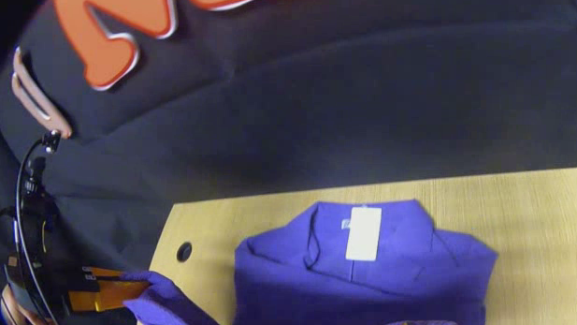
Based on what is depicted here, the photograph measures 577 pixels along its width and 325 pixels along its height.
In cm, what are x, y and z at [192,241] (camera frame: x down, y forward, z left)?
(18.8, 65.7, 23.8)

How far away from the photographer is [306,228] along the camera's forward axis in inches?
18.90

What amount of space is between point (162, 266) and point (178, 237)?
9.4 centimetres

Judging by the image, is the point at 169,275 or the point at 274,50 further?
the point at 169,275

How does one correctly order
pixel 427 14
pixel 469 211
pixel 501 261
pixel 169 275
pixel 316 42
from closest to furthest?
pixel 427 14
pixel 316 42
pixel 501 261
pixel 469 211
pixel 169 275

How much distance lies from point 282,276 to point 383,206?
0.20 meters

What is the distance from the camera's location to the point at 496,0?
15.3cm

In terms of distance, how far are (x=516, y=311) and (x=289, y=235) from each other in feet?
1.22

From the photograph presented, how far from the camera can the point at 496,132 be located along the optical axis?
11.47 inches

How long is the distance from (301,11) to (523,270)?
0.41 m

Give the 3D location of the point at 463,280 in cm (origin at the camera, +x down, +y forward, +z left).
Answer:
(16.7, 29.5, -20.7)

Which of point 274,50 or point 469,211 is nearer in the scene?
point 274,50

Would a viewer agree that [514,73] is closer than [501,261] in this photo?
Yes

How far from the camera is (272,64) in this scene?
0.883ft

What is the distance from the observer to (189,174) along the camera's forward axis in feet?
1.80

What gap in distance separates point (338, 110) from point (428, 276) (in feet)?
0.85

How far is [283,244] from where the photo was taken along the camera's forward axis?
1.590ft

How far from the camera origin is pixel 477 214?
1.182 ft

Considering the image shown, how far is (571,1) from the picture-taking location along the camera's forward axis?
0.12m

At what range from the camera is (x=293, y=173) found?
49.1 cm

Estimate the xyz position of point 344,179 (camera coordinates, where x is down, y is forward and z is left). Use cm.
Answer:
(3.1, 48.6, -9.2)

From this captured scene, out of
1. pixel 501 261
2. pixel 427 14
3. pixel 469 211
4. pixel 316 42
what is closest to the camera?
pixel 427 14

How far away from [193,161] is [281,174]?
0.16 m
